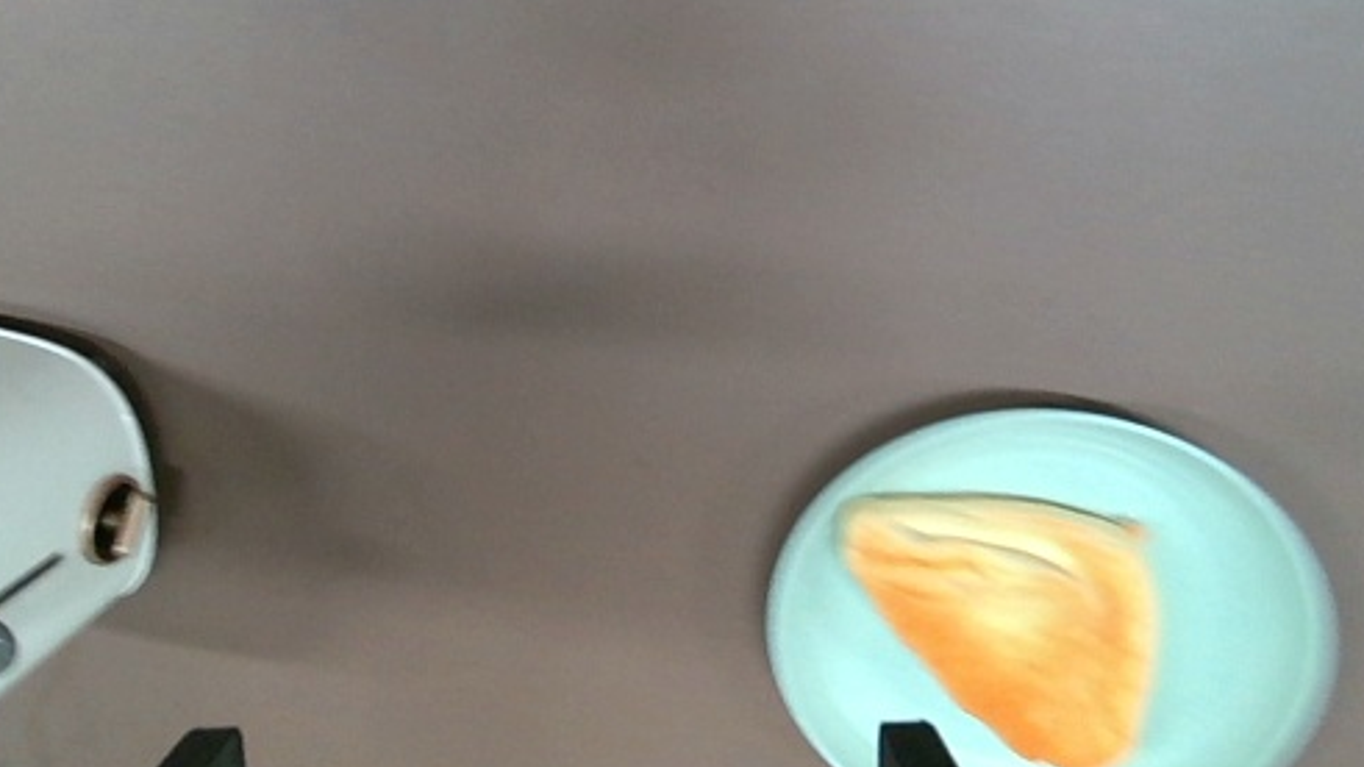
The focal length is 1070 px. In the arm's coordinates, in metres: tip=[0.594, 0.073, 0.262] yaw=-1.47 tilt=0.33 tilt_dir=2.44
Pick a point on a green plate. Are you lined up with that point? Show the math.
Green plate: pixel (1248, 623)
Going straight down, the gripper lands at: (784, 246)
Error right in the picture ≈ 0.178 m
Error up in the picture ≈ -0.136 m
Picture right, in the arm's axes = (cos(yaw), sin(yaw)) = (cos(-1.47), sin(-1.47)) = (0.101, -0.995)
Picture up, in the arm's axes = (-sin(yaw), cos(yaw)) = (0.995, 0.101)
Move = error right × picture right + error up × picture up = 0.178 × (0.101, -0.995) + (-0.136) × (0.995, 0.101) = (-0.117, -0.191) m
Goal = tip + move = (0.594, 0.073) + (-0.117, -0.191) = (0.477, -0.118) m
Distance to move = √((-0.117)² + (-0.191)²) = 0.224 m
Lined up (within 0.02 m)? 0.224 ≥ 0.02, so no
